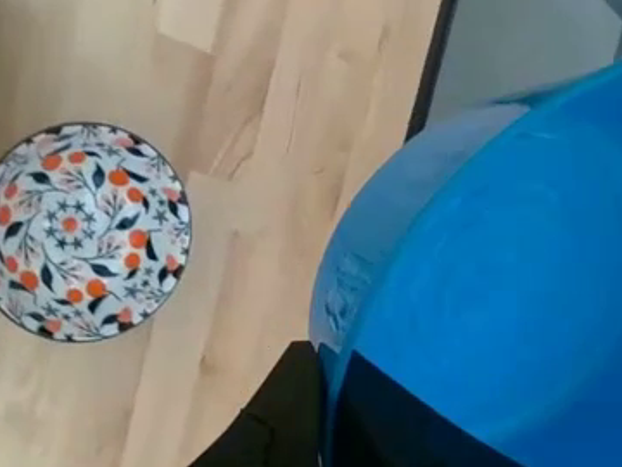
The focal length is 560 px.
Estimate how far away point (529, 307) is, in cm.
14.7
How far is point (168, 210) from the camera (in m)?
0.341
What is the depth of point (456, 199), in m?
0.128
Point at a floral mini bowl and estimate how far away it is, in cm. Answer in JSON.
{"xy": [82, 215], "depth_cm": 34.8}
